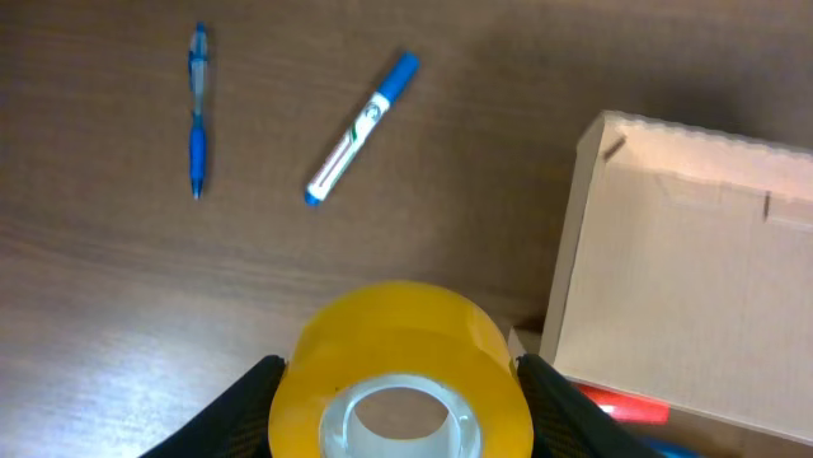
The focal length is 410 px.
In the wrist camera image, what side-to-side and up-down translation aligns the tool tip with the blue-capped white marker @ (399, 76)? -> Left 0.006 m, up 0.039 m.
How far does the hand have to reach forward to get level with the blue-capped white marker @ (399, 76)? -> Approx. 0.264 m.
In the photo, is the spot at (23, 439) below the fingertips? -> Yes.
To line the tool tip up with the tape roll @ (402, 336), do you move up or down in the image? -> Up.
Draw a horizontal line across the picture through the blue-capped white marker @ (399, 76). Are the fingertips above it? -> No.
